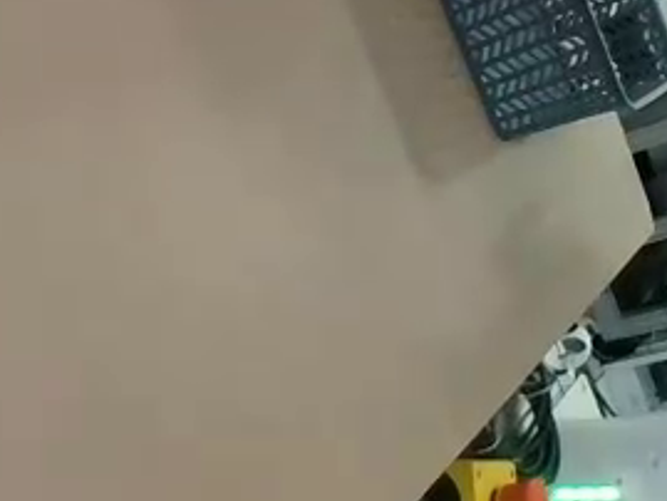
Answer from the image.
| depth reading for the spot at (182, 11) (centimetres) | 52 |
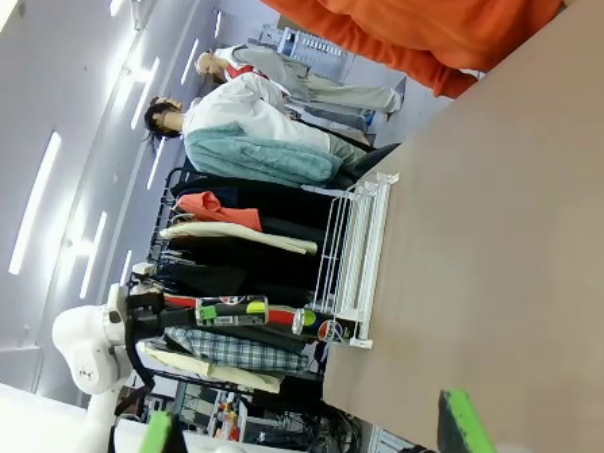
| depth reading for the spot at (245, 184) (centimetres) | 236 |
